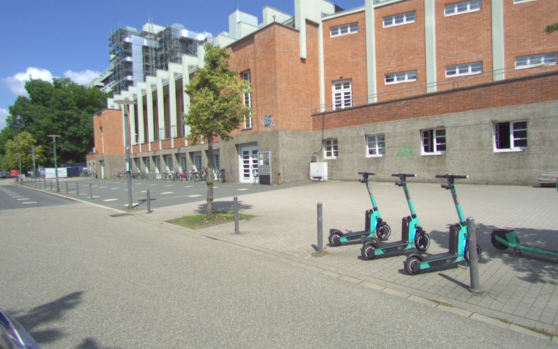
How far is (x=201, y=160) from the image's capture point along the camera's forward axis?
2855cm

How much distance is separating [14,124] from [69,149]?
44.8 ft

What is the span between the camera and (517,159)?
42.2 feet

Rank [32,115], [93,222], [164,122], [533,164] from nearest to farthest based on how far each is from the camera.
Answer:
[93,222] → [533,164] → [164,122] → [32,115]

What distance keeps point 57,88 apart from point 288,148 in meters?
68.6

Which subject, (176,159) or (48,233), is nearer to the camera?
(48,233)

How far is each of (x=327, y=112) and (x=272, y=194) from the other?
793 cm

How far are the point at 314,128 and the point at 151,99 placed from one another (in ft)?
80.0

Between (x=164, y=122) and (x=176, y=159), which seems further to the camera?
(x=164, y=122)

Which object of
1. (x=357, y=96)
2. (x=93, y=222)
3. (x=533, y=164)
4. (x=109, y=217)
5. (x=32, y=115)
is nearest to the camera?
(x=93, y=222)

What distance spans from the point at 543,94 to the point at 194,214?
1317cm

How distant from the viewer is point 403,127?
52.5ft

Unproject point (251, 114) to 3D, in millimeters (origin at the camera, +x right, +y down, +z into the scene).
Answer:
(-732, -1551, 8610)

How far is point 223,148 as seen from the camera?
22387mm

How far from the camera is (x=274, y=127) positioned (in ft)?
60.7

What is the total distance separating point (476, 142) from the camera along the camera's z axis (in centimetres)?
1382

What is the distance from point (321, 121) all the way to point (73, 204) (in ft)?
44.5

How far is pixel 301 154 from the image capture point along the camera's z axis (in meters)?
19.6

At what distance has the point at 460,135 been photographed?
46.8ft

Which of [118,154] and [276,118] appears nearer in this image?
[276,118]

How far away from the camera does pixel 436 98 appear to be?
1488 centimetres

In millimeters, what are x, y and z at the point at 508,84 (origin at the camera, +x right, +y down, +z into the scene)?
(9017, -3436, 12941)

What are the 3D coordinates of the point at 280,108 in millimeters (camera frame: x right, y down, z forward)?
(78, -3651, 18446)
